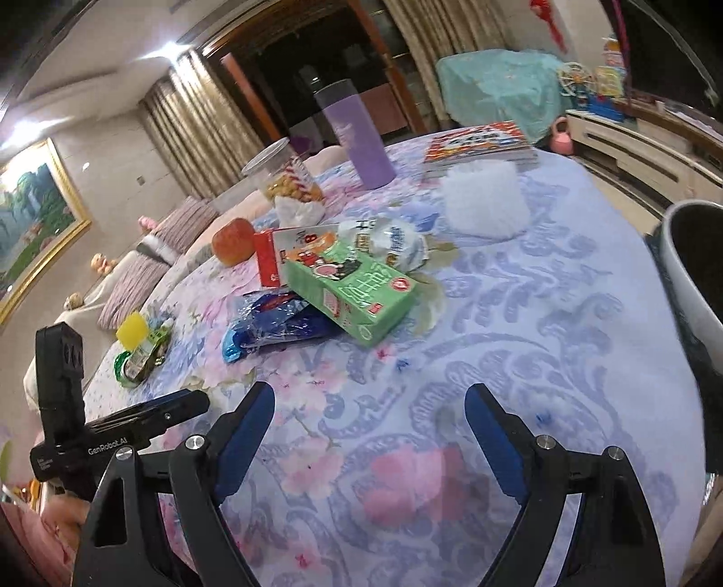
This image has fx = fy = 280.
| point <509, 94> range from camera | 113.4 cm |
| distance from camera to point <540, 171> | 26.5 cm |
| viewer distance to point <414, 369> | 16.5 cm |
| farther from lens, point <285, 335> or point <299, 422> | point <285, 335> |
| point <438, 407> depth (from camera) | 14.1 cm |
